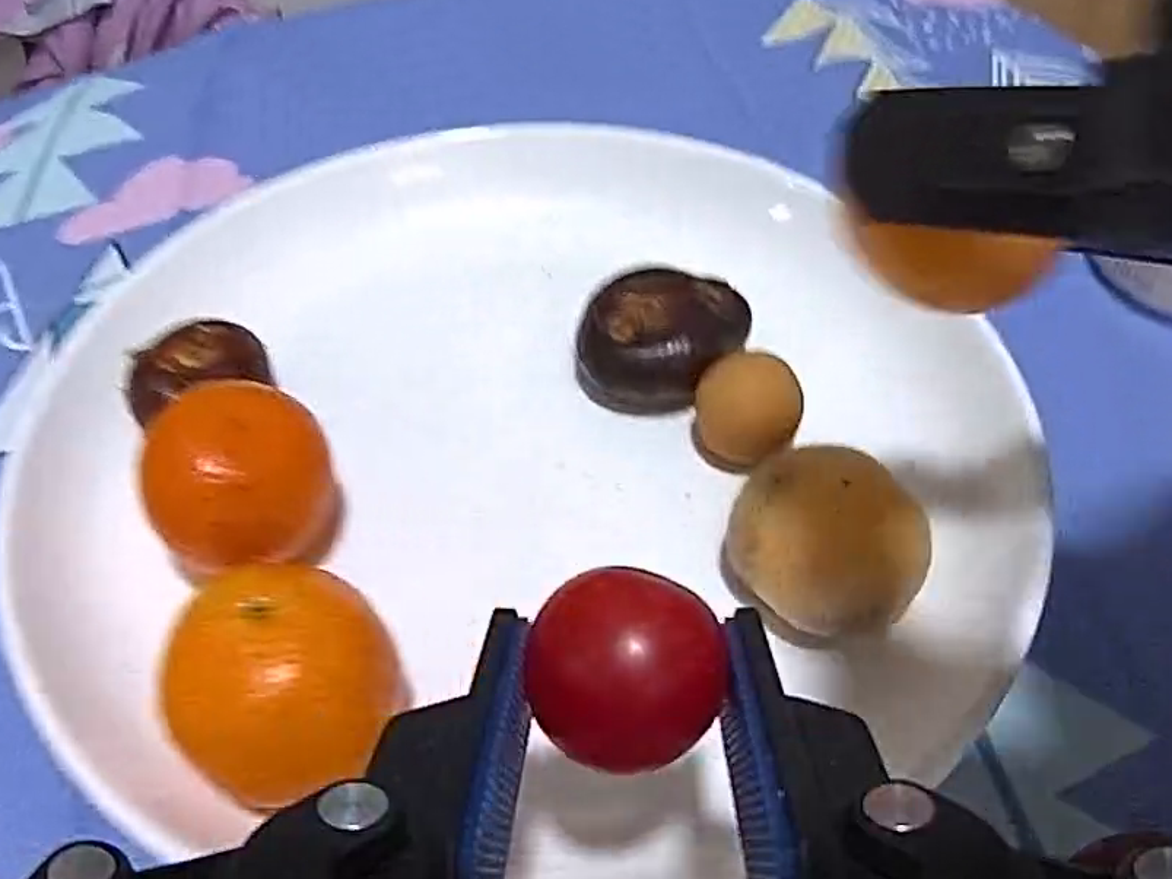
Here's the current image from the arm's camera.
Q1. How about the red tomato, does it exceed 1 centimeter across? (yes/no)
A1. yes

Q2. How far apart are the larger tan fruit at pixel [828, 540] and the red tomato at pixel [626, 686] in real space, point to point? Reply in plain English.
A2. Roughly 8 centimeters in a straight line.

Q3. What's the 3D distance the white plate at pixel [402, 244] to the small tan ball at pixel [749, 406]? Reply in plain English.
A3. ~13 centimeters

